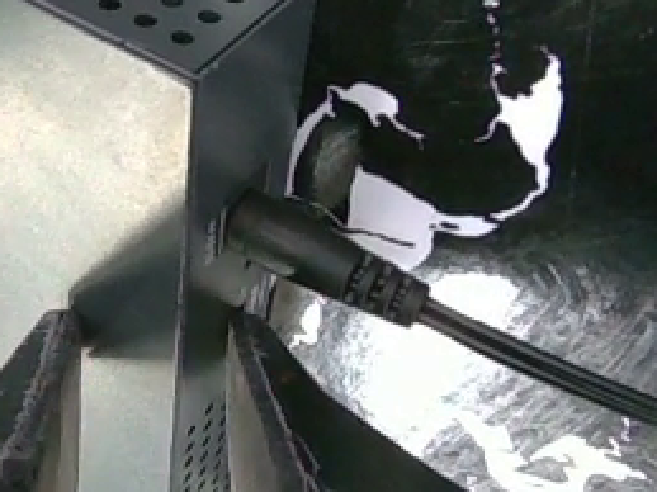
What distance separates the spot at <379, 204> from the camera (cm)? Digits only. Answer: 13.4
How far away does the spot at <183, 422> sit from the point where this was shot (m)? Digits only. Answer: 0.149
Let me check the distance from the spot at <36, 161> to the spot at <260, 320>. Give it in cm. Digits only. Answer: 3.9
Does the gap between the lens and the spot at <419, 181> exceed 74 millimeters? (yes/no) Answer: Yes.
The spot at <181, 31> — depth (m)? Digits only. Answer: 0.105
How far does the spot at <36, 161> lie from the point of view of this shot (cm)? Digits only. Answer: 12.3
